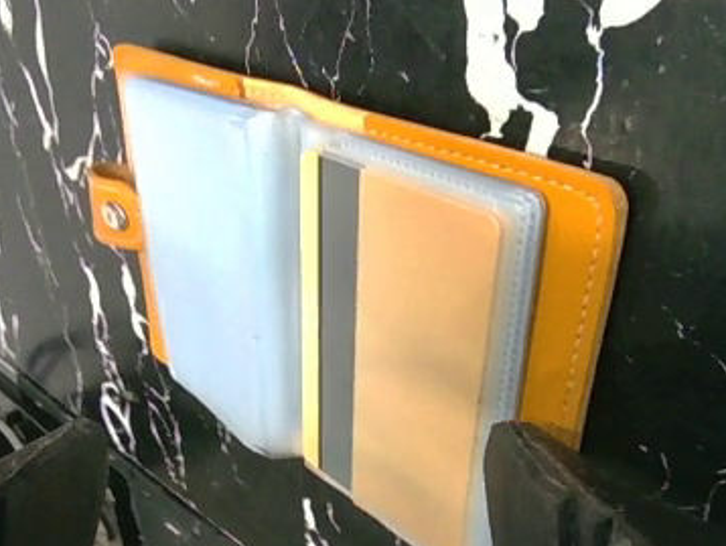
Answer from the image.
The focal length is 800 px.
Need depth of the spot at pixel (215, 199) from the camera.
Estimated at 19.9 centimetres.
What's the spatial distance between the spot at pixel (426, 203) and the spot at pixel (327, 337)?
4.9 centimetres
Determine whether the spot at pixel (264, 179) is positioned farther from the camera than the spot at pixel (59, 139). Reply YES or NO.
NO
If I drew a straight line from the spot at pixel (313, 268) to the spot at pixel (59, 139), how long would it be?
Approximately 15.5 centimetres.
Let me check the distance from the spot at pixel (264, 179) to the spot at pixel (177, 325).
That's roughly 7.0 centimetres.
